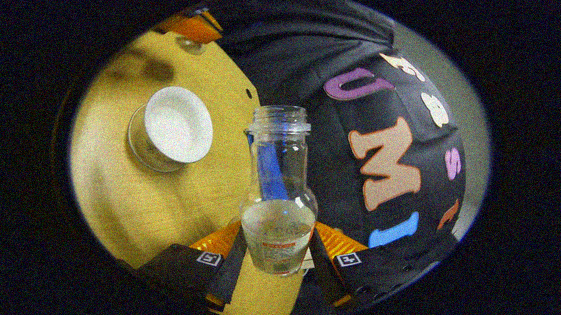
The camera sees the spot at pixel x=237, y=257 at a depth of 7.8 centimeters.
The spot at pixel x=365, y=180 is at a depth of 50.0 centimeters.
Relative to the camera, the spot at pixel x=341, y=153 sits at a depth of 54.4 centimeters.
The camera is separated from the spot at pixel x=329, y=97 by 57.2 centimeters.
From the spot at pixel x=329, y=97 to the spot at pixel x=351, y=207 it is 57.5 centimeters.
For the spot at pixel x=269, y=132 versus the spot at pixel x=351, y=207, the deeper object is the spot at pixel x=351, y=207.
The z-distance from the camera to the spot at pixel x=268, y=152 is 8.5 centimeters.
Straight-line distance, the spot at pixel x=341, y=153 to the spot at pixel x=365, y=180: 16.9 centimeters.
